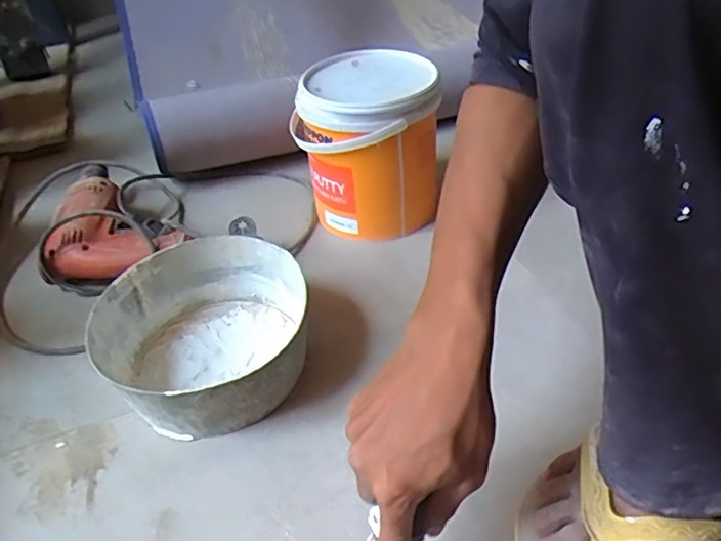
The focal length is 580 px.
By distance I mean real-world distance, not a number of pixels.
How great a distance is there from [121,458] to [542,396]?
14.15 inches

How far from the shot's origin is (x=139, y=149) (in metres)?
0.940

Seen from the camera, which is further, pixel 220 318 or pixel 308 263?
pixel 308 263

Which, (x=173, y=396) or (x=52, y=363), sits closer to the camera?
(x=173, y=396)

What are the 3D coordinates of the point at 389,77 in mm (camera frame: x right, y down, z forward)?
(31, -208, 629)

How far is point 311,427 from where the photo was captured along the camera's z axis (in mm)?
499

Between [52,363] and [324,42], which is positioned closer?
[52,363]

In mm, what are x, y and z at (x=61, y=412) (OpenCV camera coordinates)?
(-267, 127, 523)

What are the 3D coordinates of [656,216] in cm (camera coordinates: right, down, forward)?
(10.8, -2.0, 21.4)

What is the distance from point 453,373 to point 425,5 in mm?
1191

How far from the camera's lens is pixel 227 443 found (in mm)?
489

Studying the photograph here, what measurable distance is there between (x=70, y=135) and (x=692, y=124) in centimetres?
93.9

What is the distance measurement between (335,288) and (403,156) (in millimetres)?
159

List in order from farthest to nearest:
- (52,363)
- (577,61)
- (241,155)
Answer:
(241,155) → (52,363) → (577,61)

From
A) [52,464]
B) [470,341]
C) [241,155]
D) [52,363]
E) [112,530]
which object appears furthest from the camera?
[241,155]

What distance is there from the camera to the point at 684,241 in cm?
21.9

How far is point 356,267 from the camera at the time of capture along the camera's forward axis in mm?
657

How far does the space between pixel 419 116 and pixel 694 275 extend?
0.415 meters

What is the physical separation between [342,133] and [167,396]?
31.2 cm

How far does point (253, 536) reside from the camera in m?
0.421

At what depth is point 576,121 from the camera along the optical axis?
203 mm

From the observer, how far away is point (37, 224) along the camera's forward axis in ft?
2.507

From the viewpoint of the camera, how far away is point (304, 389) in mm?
543
